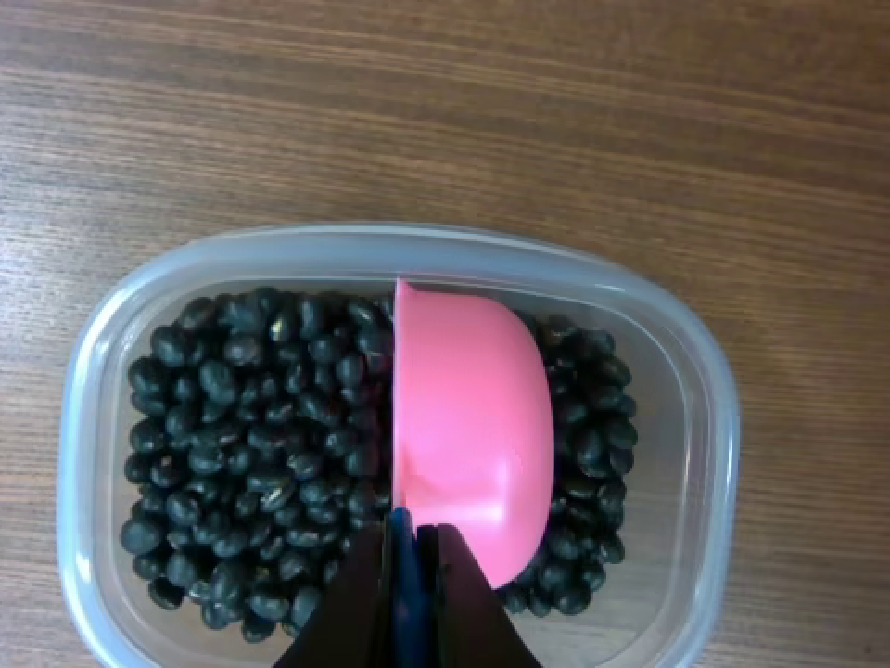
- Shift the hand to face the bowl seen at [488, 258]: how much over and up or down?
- 18 millimeters right; 29 millimeters up.
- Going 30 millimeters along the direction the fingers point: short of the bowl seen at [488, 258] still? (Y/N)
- Y.
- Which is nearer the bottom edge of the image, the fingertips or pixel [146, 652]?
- Pixel [146, 652].
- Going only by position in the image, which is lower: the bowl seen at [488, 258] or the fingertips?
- The fingertips.
